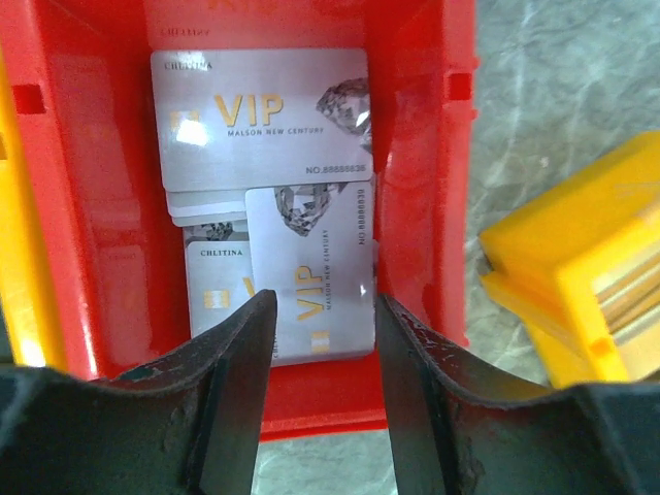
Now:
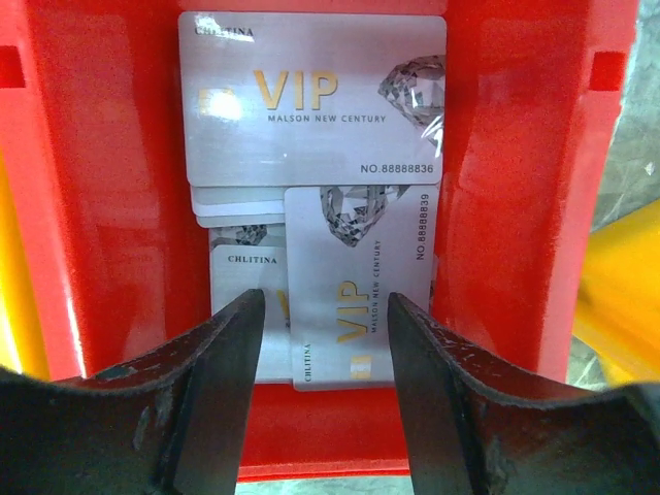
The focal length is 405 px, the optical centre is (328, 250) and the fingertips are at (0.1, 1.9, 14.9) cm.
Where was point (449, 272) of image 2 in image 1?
[385, 253]
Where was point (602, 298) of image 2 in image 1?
[513, 268]
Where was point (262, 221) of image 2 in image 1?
[227, 218]
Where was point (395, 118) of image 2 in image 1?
[331, 129]
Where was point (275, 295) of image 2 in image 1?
[242, 282]
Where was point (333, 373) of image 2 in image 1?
[296, 348]
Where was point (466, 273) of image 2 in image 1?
[396, 252]
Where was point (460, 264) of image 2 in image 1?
[391, 245]
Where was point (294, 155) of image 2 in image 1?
[251, 162]
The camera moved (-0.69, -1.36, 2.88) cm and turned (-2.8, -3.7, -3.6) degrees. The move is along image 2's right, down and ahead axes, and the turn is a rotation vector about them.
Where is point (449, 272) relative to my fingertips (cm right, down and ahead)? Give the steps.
In image 1: (385, 253)
Lens distortion: small
Without the rotation = (385, 253) rotated by (2.8, 3.7, 3.6) degrees = (412, 238)
Shift in x = 412 − 449 = -37 px
Pixels from centre = 412 − 328 = 84 px
Depth = (focal length × move right − pixels from centre × move ahead) / shift = (405 × (-0.69) − 84 × 2.88) / (-37) = (-279.45 − 241.92) / (-37) = -521.37 / (-37) = 14.1 cm
Right of the camera = (x − centre x) × depth / focal length = (449 − 328) × 14.1 / 405 = 4.2 cm
Down from the camera = (y − centre y) × depth / focal length = (272 − 250) × 14.1 / 405 = 0.8 cm
From the fingertips = (right, down, depth) − fingertips = (4.2, 0.8, 14.1) − (0.1, 1.9, 14.9) = (4.1, -1.1, -0.8) cm
Is that point where the fingertips would close? maybe
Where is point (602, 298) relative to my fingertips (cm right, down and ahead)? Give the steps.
In image 1: (513, 268)
Lens distortion: small
Without the rotation = (513, 268) rotated by (2.8, 3.7, 3.6) degrees = (544, 261)
Shift in x = 544 − 602 = -58 px
Pixels from centre = 544 − 328 = 216 px
Depth = (focal length × move right − pixels from centre × move ahead) / shift = (405 × (-0.69) − 216 × 2.88) / (-58) = (-279.45 − 622.08) / (-58) = -901.53 / (-58) = 15.5 cm
Right of the camera = (x − centre x) × depth / focal length = (602 − 328) × 15.5 / 405 = 10.5 cm
Down from the camera = (y − centre y) × depth / focal length = (298 − 250) × 15.5 / 405 = 1.8 cm
From the fingertips = (right, down, depth) − fingertips = (10.5, 1.8, 15.5) − (0.1, 1.9, 14.9) = (10.4, -0.1, 0.6) cm
Is that point where the fingertips would close? no
